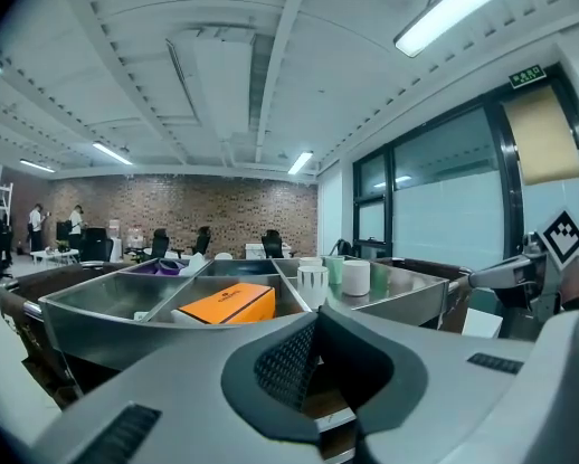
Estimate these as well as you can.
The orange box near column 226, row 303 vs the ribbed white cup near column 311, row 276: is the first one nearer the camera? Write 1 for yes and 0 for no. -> 1
